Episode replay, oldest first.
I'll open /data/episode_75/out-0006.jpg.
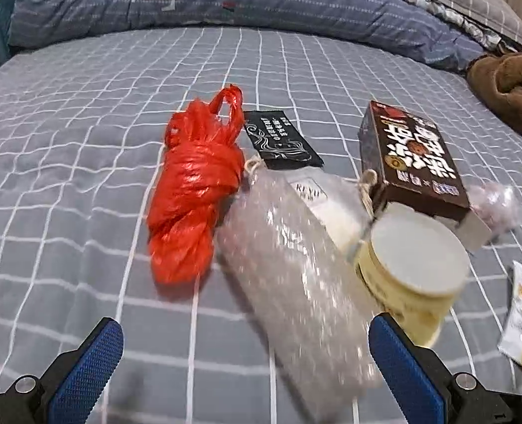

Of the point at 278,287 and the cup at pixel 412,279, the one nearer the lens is the cup at pixel 412,279.
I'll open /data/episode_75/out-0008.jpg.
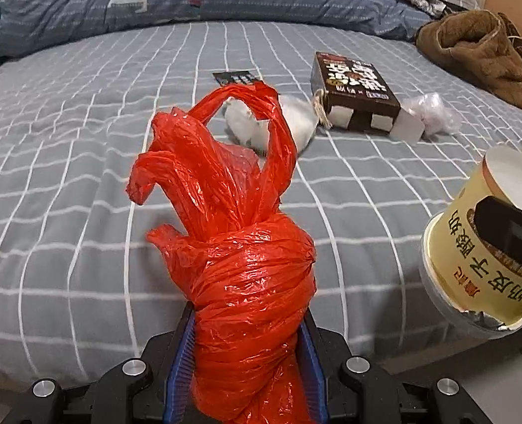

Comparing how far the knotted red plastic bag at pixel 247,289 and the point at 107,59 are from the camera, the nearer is the knotted red plastic bag at pixel 247,289.
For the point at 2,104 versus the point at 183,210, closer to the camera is the point at 183,210.
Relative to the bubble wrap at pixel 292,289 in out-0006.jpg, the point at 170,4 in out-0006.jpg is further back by fifty-one centimetres.
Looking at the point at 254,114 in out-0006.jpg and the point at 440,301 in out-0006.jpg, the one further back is the point at 254,114 in out-0006.jpg.
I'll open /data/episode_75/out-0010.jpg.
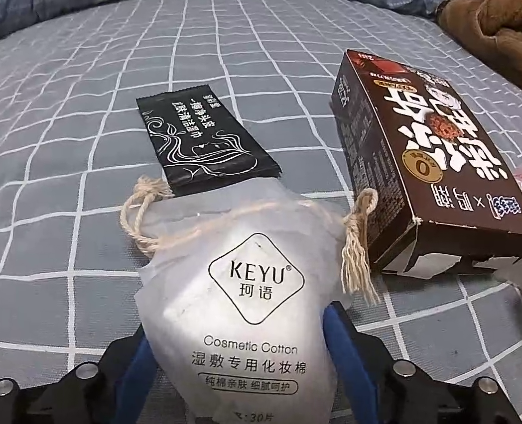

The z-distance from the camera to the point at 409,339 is twelve centimetres.
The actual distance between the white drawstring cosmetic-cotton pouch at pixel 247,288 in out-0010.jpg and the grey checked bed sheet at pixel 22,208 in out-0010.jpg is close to fifteen centimetres.
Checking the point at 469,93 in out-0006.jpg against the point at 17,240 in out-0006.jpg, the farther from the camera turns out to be the point at 469,93 in out-0006.jpg.
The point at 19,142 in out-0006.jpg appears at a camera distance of thirty-one centimetres.
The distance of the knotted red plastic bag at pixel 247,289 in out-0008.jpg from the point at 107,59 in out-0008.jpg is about sixty-seven centimetres.
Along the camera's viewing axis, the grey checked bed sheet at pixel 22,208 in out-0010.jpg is fourteen centimetres out.
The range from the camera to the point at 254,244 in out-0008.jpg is ten centimetres.
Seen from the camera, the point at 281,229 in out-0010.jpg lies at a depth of eleven centimetres.
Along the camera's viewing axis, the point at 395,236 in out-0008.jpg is twenty-two centimetres out.
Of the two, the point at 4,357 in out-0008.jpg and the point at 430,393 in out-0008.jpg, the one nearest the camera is the point at 430,393 in out-0008.jpg.
